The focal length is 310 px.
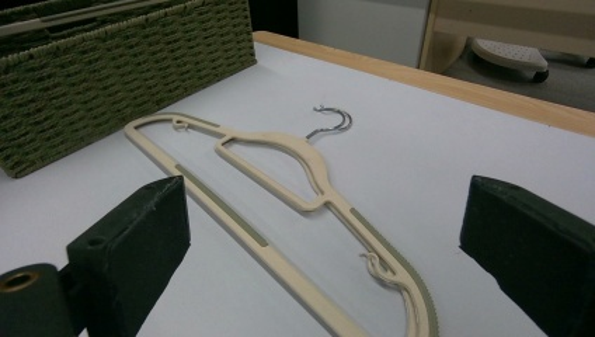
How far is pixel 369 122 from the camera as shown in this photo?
14.67 inches

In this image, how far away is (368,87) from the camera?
43.6 centimetres

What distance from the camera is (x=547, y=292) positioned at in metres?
0.069

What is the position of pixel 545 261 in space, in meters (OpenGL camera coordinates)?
(0.057, -0.021, -0.069)

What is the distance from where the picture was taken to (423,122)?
36.3 cm

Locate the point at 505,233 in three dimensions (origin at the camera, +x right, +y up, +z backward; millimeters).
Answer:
(55, -17, -79)

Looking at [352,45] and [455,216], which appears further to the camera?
[352,45]

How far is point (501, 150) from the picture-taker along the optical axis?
316mm

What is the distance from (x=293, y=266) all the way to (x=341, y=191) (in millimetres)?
89

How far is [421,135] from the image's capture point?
0.346m

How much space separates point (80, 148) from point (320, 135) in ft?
0.984

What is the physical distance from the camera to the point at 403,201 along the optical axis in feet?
0.910

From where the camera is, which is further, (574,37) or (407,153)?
(574,37)

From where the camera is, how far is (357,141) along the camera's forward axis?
34.9 cm

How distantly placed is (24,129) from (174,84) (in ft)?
0.590

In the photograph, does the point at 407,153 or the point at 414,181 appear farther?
the point at 407,153

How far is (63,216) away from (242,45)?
13.52 inches

